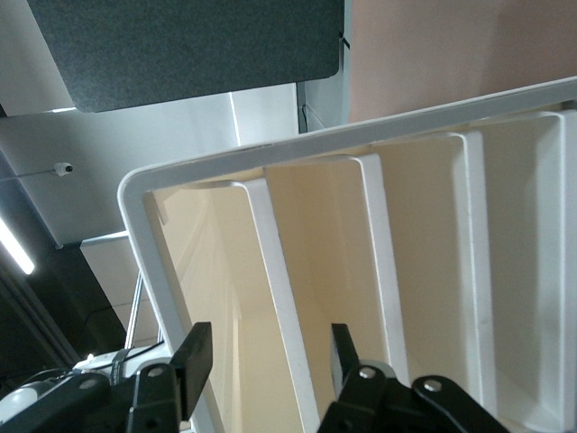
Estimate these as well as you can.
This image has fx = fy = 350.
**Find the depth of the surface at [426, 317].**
25.6 cm

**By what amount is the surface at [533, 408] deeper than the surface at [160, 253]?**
10.3 cm

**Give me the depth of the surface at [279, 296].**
19.5 cm

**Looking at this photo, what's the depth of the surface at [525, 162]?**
23.7 cm

